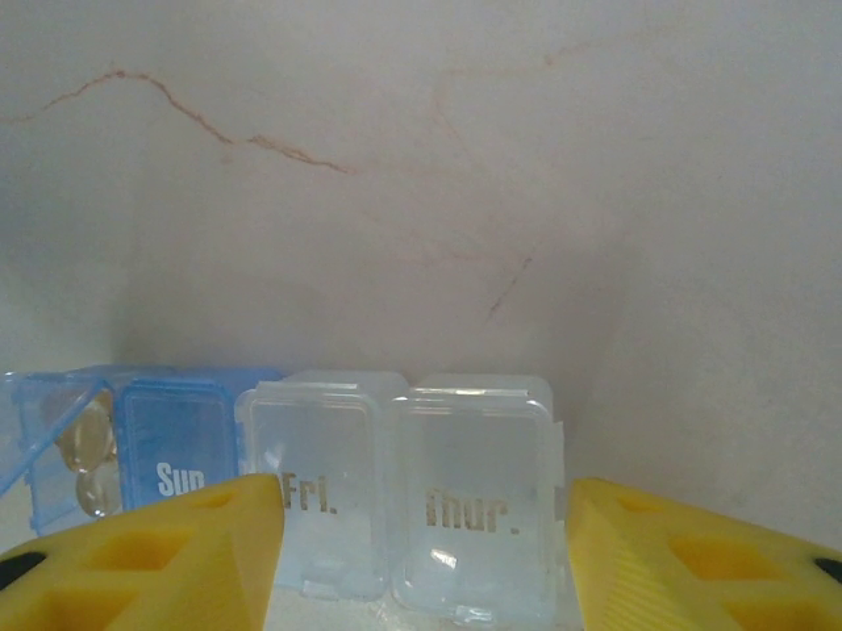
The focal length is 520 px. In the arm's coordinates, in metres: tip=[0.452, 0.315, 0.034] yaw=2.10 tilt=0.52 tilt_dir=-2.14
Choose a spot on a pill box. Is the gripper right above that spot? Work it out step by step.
Pill box: at (395, 500)
Where the gripper would land: (425, 500)
Offset right in the picture ≈ -0.004 m
Offset up in the picture ≈ 0.001 m
Picture right, in the arm's axes = (cos(yaw), sin(yaw)) = (cos(2.10), sin(2.10)) = (-0.505, 0.863)
Picture up, in the arm's axes = (-sin(yaw), cos(yaw)) = (-0.863, -0.505)
Move = offset right × picture right + offset up × picture up = -0.004 × (-0.505, 0.863) + 0.001 × (-0.863, -0.505) = (0.001, -0.004) m
Goal = tip + move = (0.452, 0.315) + (0.001, -0.004) = (0.453, 0.311) m
Distance to move = √(0.001² + (-0.004)²) = 0.004 m
Lined up (within 0.02 m)? 0.004 < 0.02, so yes
